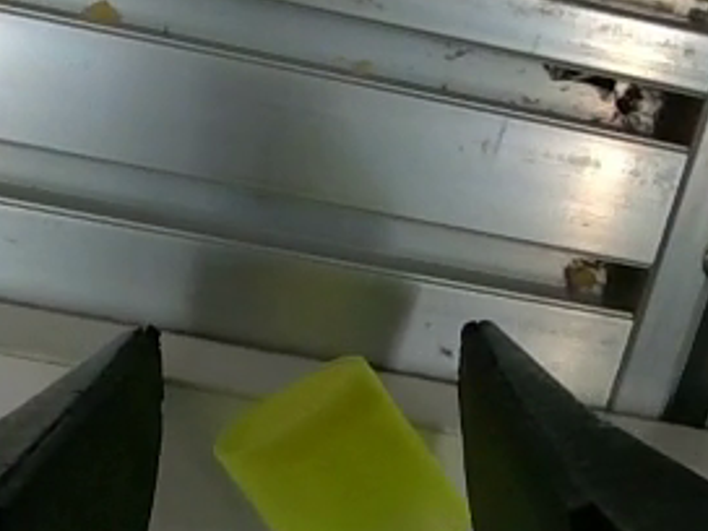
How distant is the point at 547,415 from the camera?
106 millimetres

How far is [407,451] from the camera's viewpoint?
5.80 inches

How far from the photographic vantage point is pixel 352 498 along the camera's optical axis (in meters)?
0.148

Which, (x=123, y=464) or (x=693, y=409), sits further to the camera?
(x=693, y=409)

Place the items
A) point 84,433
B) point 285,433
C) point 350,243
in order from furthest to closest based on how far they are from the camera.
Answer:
point 350,243 → point 285,433 → point 84,433

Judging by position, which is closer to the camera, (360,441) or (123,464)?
(123,464)

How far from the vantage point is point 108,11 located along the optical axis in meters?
0.152

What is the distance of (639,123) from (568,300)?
3.2 centimetres

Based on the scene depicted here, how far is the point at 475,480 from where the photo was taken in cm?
13.1

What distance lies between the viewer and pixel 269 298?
0.552ft

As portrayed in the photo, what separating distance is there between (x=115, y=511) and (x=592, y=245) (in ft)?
0.289

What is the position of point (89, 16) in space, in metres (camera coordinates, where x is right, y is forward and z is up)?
(-0.040, 0.153, 0.037)

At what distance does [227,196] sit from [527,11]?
54 millimetres

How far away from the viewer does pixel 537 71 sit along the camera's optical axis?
16.2 centimetres

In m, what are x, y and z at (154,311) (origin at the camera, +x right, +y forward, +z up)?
(-0.032, 0.167, -0.007)

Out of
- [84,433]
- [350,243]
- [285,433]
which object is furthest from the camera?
[350,243]

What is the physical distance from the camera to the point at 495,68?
0.161 metres

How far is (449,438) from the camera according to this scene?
0.551 feet

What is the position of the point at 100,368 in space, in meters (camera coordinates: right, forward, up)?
(-0.030, 0.124, -0.012)

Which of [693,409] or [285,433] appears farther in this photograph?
[693,409]

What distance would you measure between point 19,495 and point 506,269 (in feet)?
0.336

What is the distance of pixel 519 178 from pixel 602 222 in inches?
0.63

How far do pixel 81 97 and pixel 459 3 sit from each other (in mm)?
59
